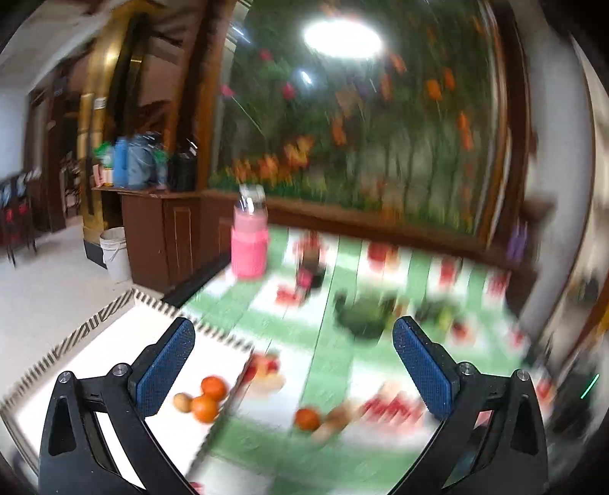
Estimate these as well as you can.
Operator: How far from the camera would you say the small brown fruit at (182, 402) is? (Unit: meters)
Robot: From where the picture was taken, the small brown fruit at (182, 402) is about 0.187 m away.
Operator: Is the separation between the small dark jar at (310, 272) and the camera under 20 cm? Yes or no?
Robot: No.
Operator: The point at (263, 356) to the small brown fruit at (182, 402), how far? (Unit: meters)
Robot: Straight-line distance, the point at (263, 356) to the small brown fruit at (182, 402): 0.141 m.
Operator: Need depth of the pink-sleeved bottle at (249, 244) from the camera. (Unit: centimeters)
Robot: The camera is separated from the pink-sleeved bottle at (249, 244) by 45.3 cm.
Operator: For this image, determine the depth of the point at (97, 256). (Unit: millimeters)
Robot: The point at (97, 256) appears at a camera distance of 1502 mm.
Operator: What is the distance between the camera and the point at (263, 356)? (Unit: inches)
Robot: Looking through the camera, the point at (263, 356) is about 12.1 in away.
